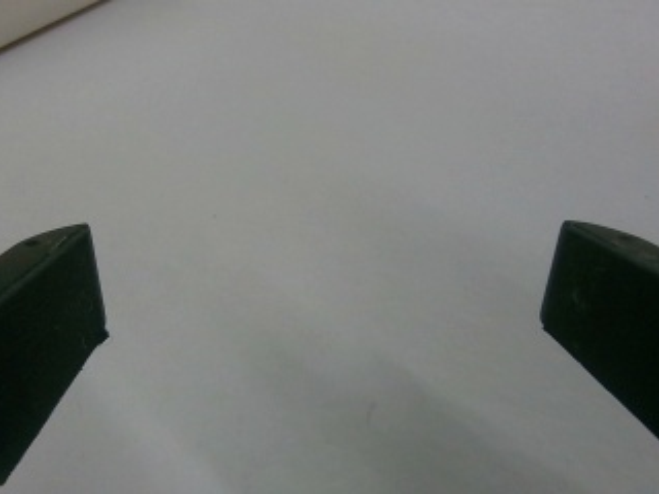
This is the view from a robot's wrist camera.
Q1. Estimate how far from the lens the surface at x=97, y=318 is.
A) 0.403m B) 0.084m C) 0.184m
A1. B

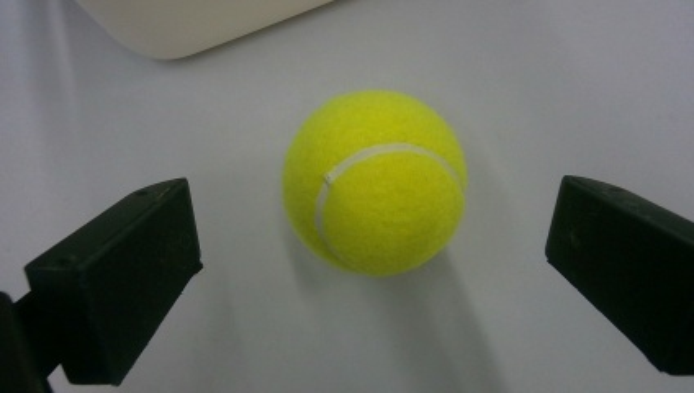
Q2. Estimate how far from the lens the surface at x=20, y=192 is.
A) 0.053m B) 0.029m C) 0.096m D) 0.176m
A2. D

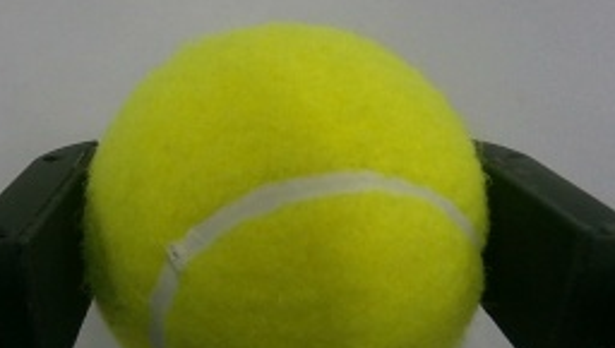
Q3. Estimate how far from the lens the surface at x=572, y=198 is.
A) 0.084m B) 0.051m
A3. A

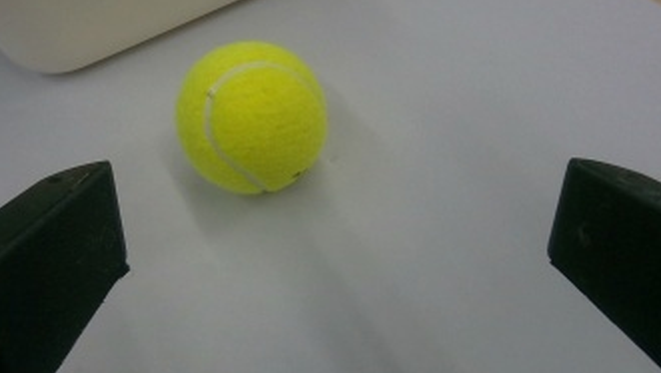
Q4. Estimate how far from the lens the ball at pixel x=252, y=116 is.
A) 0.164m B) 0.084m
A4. A

